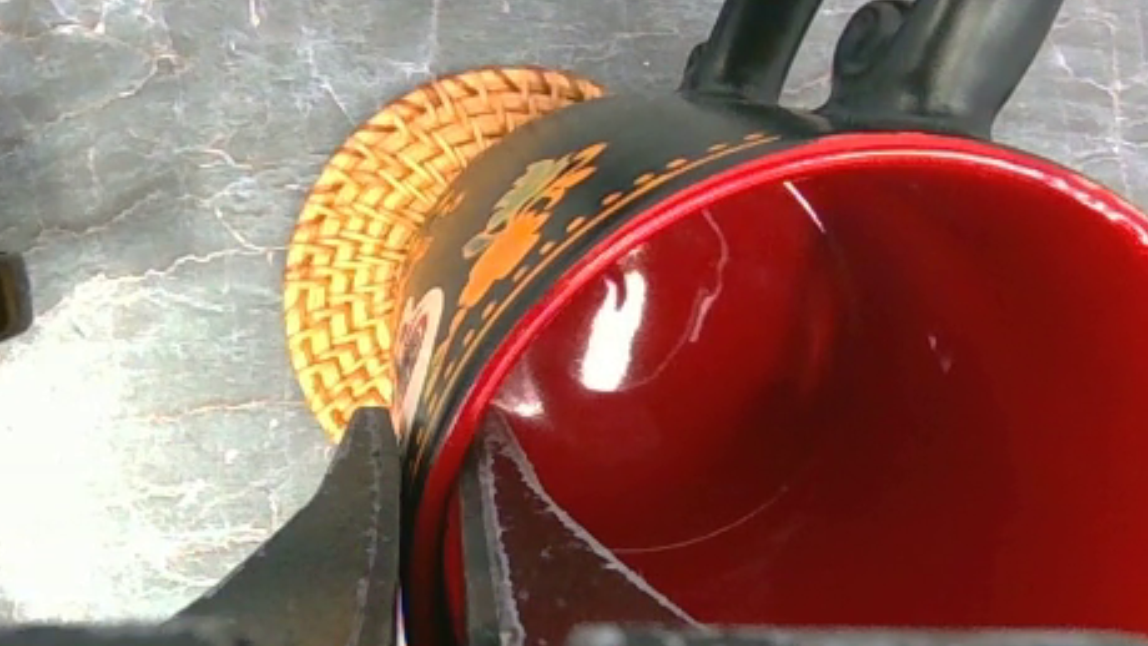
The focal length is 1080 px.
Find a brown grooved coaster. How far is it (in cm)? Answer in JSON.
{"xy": [405, 153], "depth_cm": 24.8}
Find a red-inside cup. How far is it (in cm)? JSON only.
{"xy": [877, 392], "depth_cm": 18.1}
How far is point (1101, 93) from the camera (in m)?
0.27
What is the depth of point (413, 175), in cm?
24.9
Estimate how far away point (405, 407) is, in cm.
13.7
